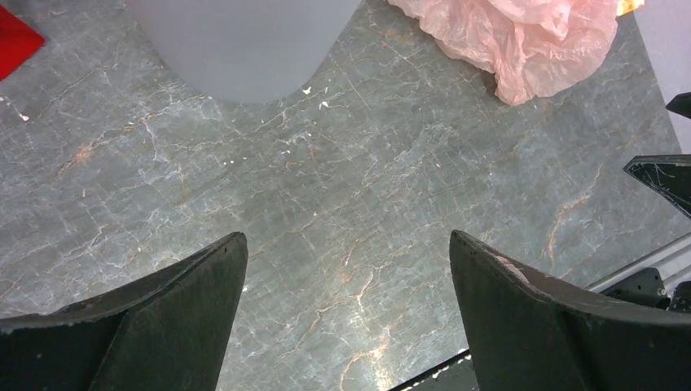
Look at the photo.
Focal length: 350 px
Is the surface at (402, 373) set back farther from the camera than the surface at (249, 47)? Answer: Yes.
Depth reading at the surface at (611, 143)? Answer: Approx. 540mm.
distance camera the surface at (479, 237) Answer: Approx. 447mm.
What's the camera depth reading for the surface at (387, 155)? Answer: Approx. 422mm.
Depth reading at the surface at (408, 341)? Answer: Approx. 401mm.
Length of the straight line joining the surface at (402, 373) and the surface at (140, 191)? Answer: Approx. 337mm.
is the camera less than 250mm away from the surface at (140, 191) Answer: No.
